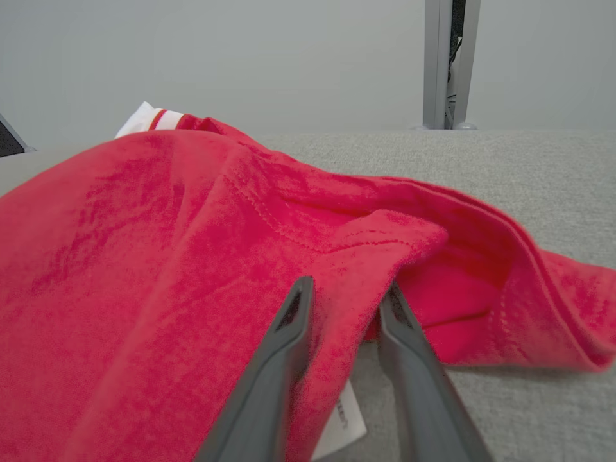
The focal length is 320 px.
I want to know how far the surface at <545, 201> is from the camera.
146 millimeters.

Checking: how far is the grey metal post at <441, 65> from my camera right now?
453 millimeters.

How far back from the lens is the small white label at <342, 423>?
88 millimeters.

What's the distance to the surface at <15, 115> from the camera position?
792 millimeters.

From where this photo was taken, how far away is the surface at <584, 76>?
393 millimeters.

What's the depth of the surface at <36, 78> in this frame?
689 millimeters.

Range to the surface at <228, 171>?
134 millimeters.

